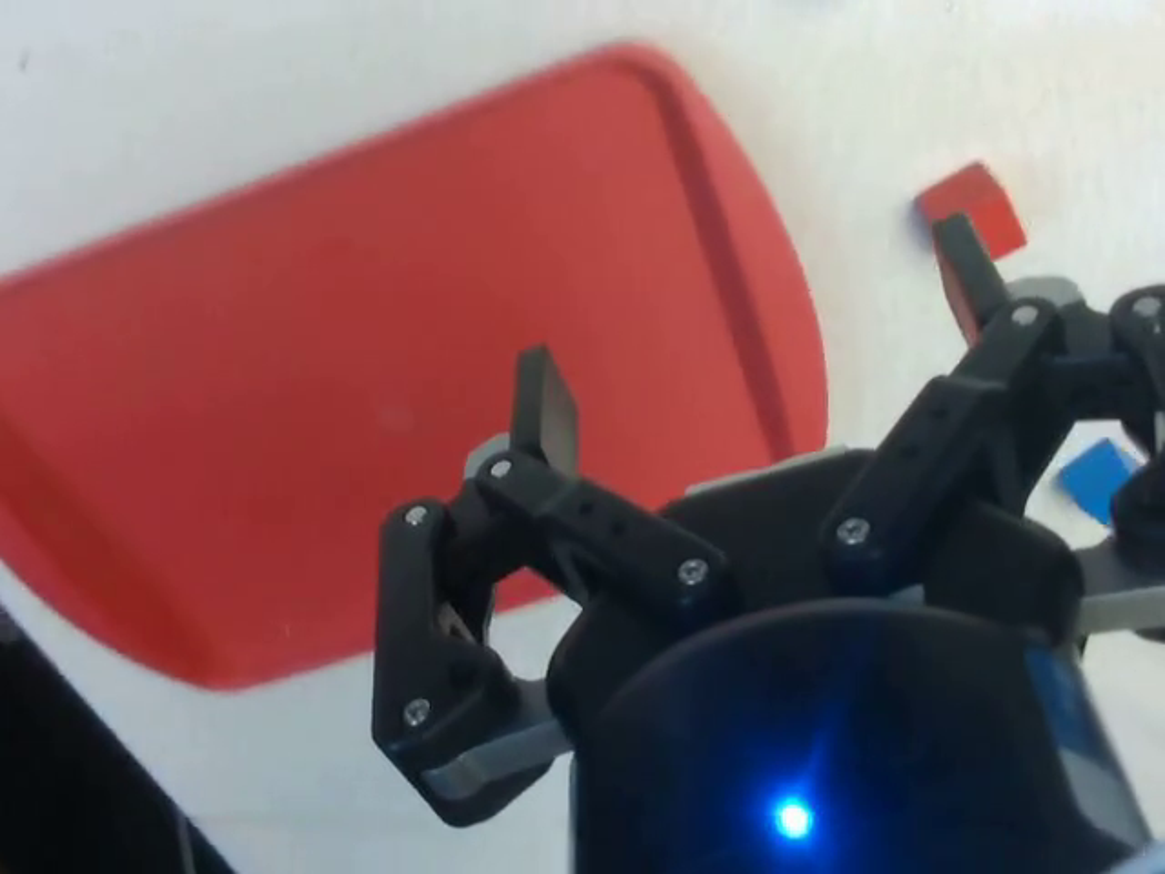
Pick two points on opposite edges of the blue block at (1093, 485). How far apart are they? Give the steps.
Physical size ≈ 3.3 cm
Opposite edges: (1079, 505), (1120, 449)
Size in pixels = √((1120 - 1079)² + (505 - 449)²) = 69 px
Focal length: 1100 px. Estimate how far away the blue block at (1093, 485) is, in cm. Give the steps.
Distance = focal length × physical size / size in pixels = 1100 × 3.3 / 69 = 52.6 cm
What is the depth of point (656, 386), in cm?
51.2
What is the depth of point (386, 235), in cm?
45.6
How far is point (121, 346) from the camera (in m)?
0.482
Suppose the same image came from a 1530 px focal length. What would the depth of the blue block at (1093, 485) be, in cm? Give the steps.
Distance = focal length × physical size / size in pixels = 1530 × 3.3 / 69 = 73.2 cm
